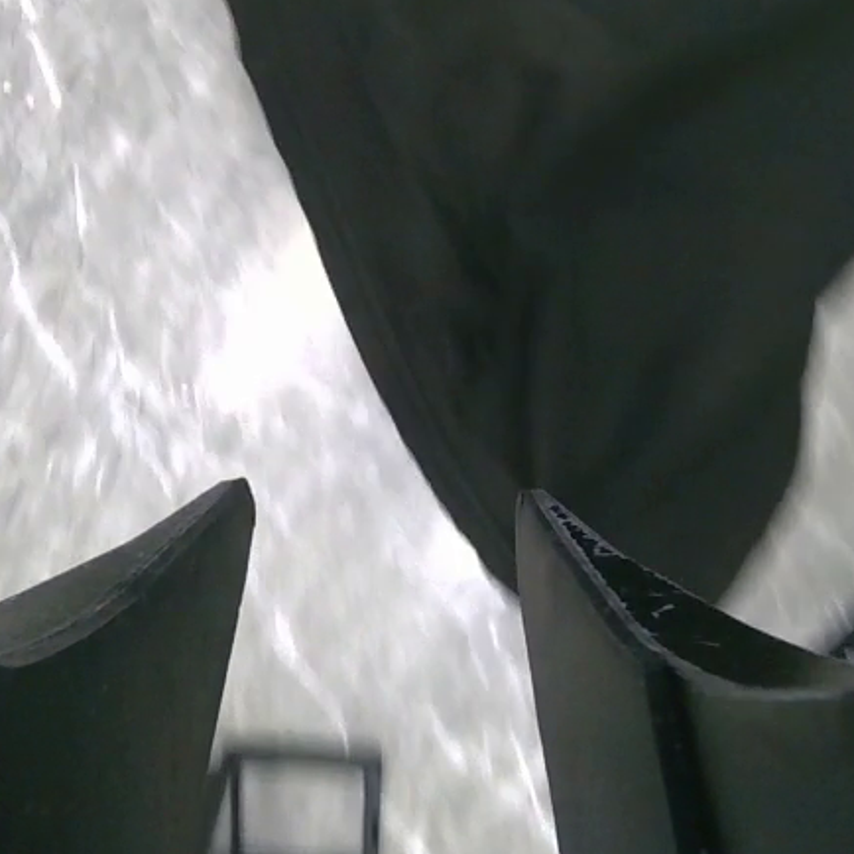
the clothing L/R: Right
TCP to the clothing along tool axis: 15.9 centimeters
